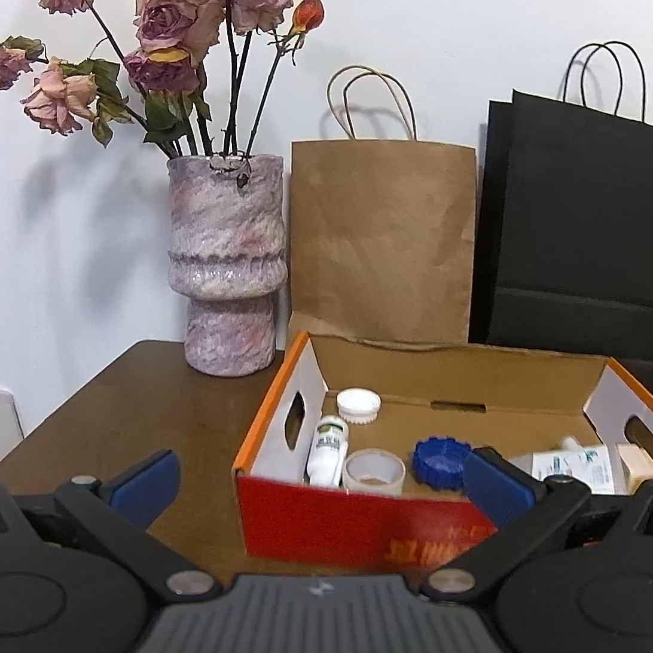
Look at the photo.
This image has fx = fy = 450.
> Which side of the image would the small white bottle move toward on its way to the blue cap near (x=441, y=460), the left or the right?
Right
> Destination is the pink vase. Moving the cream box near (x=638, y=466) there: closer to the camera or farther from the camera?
Farther
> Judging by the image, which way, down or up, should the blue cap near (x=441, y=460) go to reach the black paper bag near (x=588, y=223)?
Up
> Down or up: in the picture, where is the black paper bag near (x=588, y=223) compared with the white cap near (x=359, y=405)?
Up
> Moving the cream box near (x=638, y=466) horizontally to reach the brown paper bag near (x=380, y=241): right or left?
Left
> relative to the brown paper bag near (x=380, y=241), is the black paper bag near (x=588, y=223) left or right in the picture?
Right
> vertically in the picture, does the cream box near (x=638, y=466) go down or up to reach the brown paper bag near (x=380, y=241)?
Up
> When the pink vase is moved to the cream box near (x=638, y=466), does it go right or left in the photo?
Right
